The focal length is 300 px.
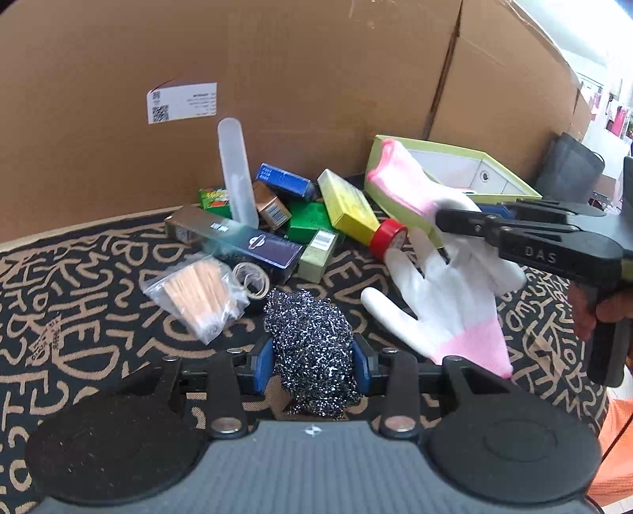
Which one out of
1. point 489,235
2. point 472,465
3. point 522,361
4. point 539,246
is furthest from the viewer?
point 522,361

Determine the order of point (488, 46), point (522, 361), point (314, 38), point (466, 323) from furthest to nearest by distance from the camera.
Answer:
1. point (488, 46)
2. point (314, 38)
3. point (522, 361)
4. point (466, 323)

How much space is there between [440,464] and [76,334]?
246mm

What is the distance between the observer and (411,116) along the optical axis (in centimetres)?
40.8

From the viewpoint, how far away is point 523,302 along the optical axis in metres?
0.29

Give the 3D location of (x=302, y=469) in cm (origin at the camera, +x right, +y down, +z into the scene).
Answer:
(-0.2, 4.0, 4.7)

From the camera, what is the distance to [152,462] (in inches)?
1.70

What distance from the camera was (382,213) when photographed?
1.290 ft

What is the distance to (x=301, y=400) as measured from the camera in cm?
11.3

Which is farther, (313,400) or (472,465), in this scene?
(313,400)

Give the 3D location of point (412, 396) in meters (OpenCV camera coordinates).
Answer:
(0.027, 0.034, 0.069)

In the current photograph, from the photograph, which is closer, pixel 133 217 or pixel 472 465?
pixel 472 465

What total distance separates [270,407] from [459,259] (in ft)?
0.53

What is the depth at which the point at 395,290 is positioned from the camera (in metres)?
0.27

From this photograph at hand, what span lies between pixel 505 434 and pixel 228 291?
200 mm

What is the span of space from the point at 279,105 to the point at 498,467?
0.37 m

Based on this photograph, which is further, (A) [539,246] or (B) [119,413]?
(A) [539,246]

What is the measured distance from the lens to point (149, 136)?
26.3 cm

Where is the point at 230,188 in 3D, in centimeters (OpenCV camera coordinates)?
(-8.8, -8.4, 29.9)

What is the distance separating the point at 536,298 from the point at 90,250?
1.747 ft

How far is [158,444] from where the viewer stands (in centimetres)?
4.8

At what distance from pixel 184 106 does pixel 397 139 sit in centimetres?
29.3

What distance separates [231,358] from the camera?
0.09 metres
